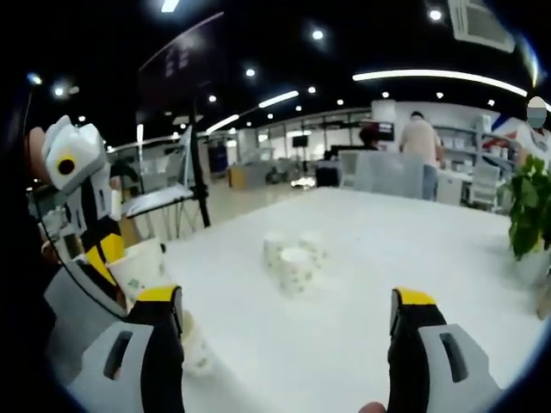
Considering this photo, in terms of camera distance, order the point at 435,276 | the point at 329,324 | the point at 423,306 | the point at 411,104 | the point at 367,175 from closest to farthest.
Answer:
1. the point at 423,306
2. the point at 329,324
3. the point at 435,276
4. the point at 367,175
5. the point at 411,104

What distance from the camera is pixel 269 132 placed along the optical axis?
563.4cm

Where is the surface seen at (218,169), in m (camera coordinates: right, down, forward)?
(-2.114, -1.250, 5.463)

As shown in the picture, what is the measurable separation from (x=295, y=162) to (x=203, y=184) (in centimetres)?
483.0

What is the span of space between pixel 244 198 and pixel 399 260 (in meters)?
4.30

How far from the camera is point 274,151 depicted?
5598 millimetres

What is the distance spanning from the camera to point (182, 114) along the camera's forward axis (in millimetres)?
4132

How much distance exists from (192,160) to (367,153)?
0.99 metres

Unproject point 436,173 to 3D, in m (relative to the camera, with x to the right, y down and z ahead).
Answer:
(1.729, -0.409, 1.525)

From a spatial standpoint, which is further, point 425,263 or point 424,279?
point 425,263

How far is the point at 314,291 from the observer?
32.1 centimetres

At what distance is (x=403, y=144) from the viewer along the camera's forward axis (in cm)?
187.0

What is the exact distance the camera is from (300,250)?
32.0 centimetres

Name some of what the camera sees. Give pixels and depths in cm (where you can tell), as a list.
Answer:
- white table (362, 259): 40.0 cm
- tripod stand (200, 186): 75.1 cm
- potted green plant (527, 205)

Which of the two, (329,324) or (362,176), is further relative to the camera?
(362,176)

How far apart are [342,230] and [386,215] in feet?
0.79

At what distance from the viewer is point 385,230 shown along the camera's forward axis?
0.53 metres

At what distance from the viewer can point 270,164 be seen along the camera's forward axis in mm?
5434
